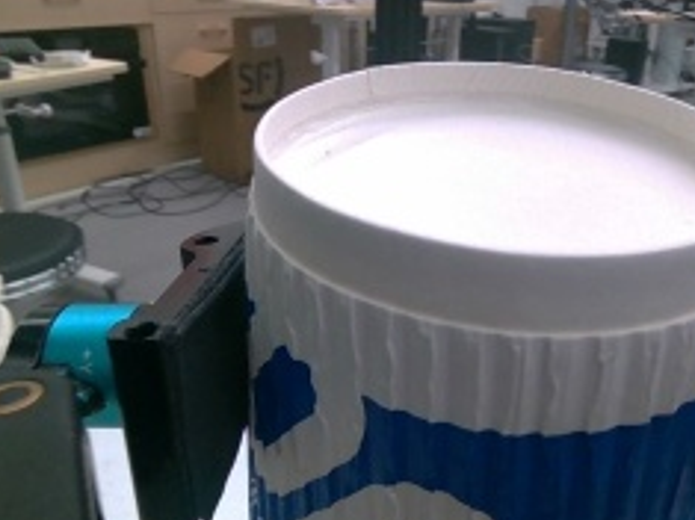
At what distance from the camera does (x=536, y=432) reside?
0.066 meters

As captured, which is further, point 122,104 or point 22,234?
point 122,104

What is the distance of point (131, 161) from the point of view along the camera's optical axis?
2852mm

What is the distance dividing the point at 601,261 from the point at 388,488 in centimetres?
3.5

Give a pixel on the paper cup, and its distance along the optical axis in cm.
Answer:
(495, 347), 6.3 cm

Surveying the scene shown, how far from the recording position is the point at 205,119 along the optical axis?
2775 millimetres

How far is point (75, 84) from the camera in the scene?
153.8 centimetres

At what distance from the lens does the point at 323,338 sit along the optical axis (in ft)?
0.236

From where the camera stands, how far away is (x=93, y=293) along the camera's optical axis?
189.2cm

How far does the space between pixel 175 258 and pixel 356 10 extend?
3.323 ft

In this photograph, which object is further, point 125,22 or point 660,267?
point 125,22

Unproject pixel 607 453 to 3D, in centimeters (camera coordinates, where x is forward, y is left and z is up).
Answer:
(6.7, -2.8, -2.1)

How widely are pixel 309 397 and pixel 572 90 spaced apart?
0.075 metres

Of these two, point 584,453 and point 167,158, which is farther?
point 167,158

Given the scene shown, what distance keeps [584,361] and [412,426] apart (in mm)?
20

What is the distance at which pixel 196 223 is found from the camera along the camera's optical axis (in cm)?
239.7

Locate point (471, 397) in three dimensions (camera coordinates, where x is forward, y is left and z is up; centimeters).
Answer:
(6.5, -1.3, -1.4)

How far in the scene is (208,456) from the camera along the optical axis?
3.36 inches
